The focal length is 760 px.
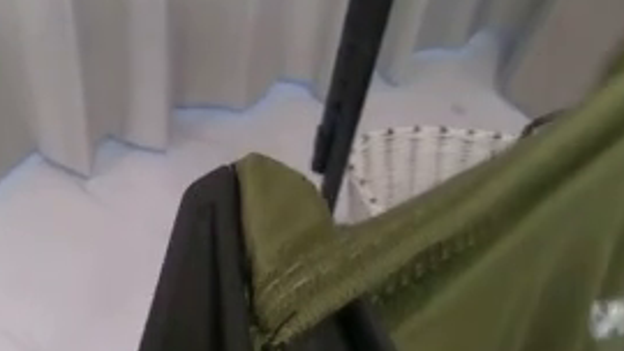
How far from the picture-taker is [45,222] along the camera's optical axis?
1.371 metres

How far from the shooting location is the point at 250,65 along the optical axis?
5.217 feet

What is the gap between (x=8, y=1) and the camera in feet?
3.969

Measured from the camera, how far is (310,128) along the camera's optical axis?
1.690m

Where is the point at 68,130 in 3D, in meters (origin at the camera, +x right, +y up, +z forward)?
(-0.475, 0.089, 1.406)

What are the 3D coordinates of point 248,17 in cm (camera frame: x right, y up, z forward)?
(-13.0, 31.3, 149.7)

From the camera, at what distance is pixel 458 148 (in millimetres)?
1043

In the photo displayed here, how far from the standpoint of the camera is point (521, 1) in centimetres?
196.2

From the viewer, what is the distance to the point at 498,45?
203.4 centimetres

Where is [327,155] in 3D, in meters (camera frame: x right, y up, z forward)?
(0.015, 0.023, 0.917)

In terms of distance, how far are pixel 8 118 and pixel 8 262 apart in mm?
275

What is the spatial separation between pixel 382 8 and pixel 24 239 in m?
0.867

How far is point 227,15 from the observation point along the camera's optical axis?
4.870ft

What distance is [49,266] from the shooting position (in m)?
1.299
